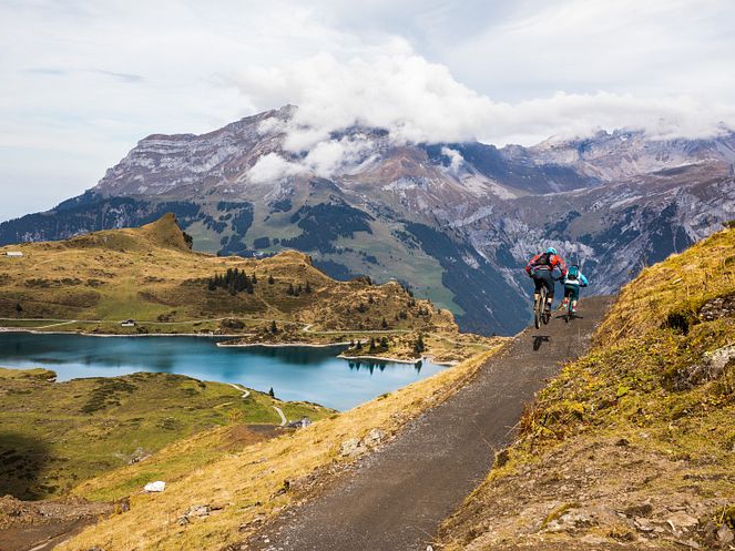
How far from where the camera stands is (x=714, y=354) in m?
16.7

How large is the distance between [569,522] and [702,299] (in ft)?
41.1

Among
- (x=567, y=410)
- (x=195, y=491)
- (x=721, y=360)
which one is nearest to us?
(x=721, y=360)

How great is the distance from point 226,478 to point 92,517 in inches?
827

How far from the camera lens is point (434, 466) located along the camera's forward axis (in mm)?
21367

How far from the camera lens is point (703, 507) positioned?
439 inches

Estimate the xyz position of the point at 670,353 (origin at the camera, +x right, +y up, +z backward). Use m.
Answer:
(9.71, -2.50, -19.13)

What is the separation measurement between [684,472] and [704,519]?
2766mm

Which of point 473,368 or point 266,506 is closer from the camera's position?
point 266,506

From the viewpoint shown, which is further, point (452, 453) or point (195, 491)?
point (195, 491)

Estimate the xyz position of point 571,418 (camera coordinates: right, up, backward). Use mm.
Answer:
(6446, -4531, -18744)

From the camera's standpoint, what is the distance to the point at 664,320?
23.2 metres

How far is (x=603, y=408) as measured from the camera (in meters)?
18.5

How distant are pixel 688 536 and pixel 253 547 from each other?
12.0 m

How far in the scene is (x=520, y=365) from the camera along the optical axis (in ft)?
106

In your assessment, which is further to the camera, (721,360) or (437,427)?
(437,427)

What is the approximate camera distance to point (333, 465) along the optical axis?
23.3 m

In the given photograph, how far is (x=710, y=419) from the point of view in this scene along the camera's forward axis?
14950mm

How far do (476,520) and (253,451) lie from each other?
2923cm

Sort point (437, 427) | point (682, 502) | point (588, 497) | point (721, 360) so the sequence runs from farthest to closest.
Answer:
point (437, 427)
point (721, 360)
point (588, 497)
point (682, 502)

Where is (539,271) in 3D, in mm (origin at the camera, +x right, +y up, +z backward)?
(9219, 232, -31777)

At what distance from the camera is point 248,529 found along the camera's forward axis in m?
19.2

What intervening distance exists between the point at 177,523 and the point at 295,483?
19.0ft
